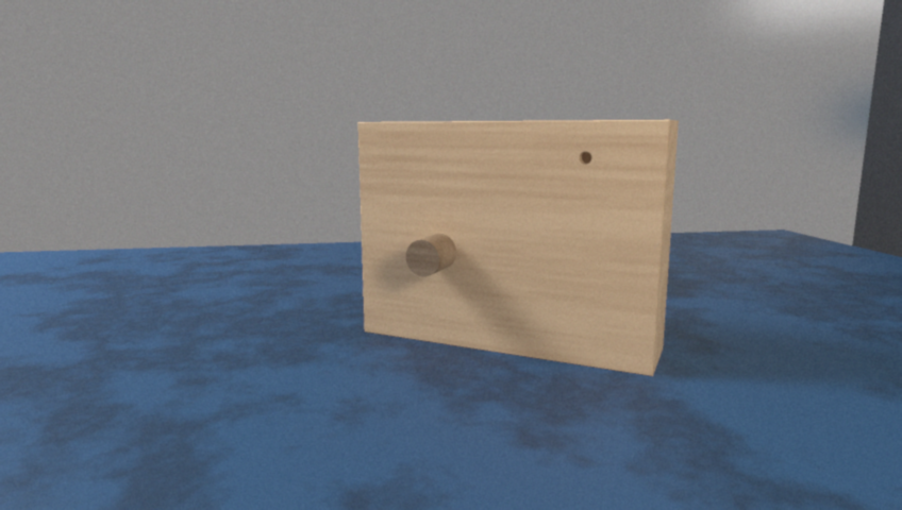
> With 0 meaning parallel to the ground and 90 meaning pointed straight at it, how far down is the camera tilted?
12 deg
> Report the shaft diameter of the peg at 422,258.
2 cm
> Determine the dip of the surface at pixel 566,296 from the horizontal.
90 deg
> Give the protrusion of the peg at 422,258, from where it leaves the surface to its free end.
2 cm
